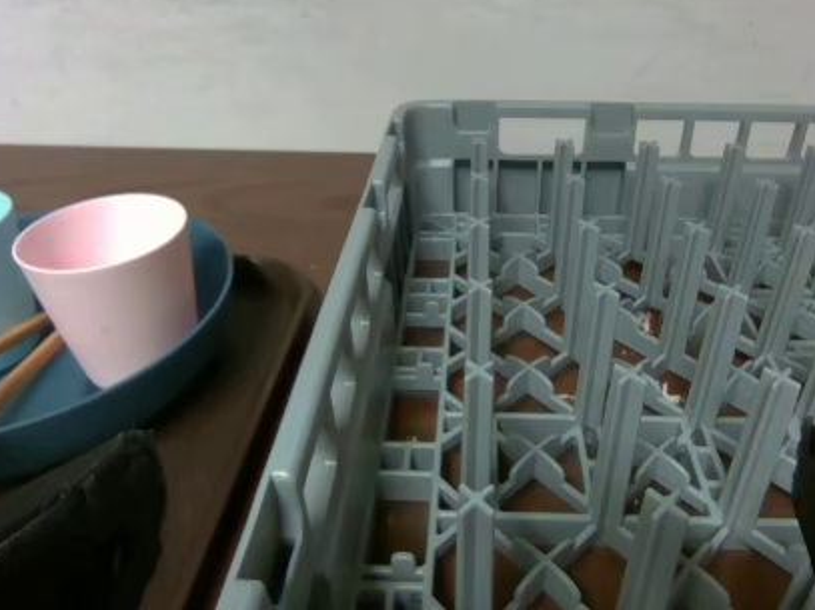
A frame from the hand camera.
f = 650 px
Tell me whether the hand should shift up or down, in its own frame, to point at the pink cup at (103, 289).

Down.

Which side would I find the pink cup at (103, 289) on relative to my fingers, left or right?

Left.

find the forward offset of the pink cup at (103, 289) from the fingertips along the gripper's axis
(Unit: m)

0.180 m.

